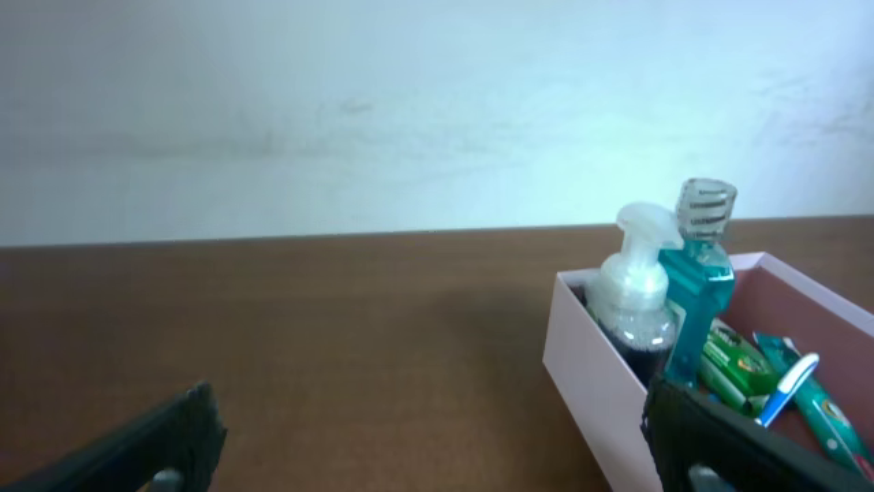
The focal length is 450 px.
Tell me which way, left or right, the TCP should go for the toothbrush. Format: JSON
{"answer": "right"}
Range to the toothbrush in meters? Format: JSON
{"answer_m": 0.313}
